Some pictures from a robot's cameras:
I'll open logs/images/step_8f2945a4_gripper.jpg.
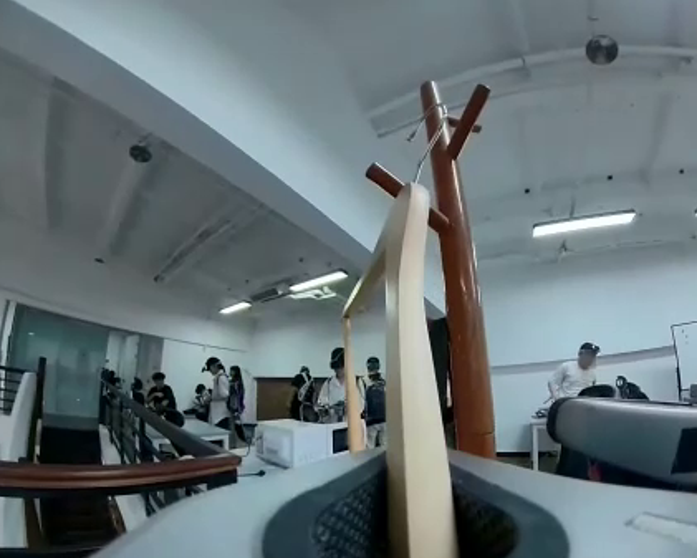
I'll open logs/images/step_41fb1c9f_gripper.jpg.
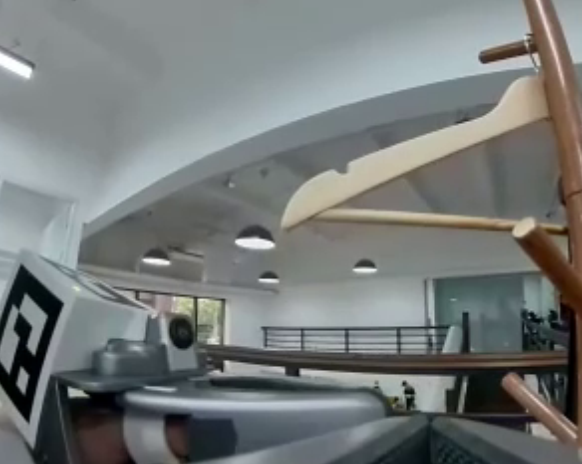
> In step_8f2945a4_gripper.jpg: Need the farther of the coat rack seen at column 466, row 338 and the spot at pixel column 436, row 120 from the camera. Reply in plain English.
The spot at pixel column 436, row 120 is more distant.
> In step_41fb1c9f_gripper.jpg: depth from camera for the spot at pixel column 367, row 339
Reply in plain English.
The depth is 616 cm.
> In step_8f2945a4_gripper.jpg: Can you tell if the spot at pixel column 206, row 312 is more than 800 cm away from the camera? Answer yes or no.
No
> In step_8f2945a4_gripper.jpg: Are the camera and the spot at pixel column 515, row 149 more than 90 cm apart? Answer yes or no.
Yes
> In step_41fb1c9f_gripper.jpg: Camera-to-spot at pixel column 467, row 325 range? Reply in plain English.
About 505 cm from the camera.
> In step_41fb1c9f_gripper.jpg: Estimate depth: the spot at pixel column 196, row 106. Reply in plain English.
The depth is 241 cm.
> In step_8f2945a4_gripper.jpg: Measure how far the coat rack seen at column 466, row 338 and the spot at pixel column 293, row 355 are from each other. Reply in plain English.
Estimated: 573 cm.
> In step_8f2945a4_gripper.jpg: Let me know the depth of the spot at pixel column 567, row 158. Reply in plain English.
Close to 192 cm.
